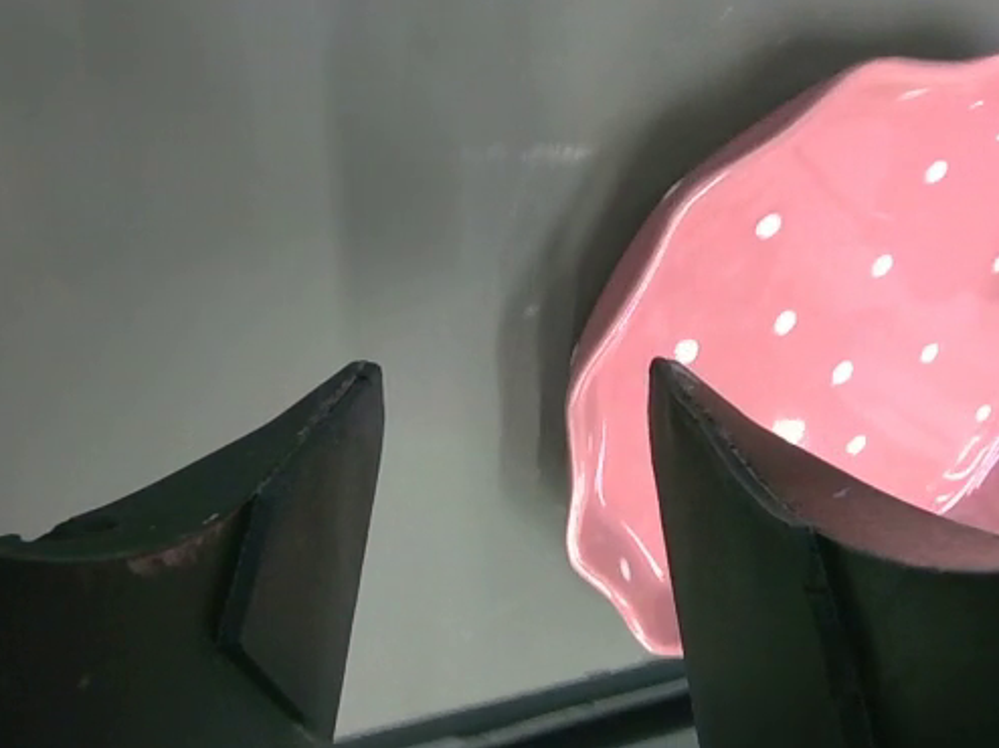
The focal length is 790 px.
The off-center distance of the pink plate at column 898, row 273 from the gripper centerline is 11.1 centimetres right.
The axial distance from the jaws to the pink plate is 6.6 centimetres.
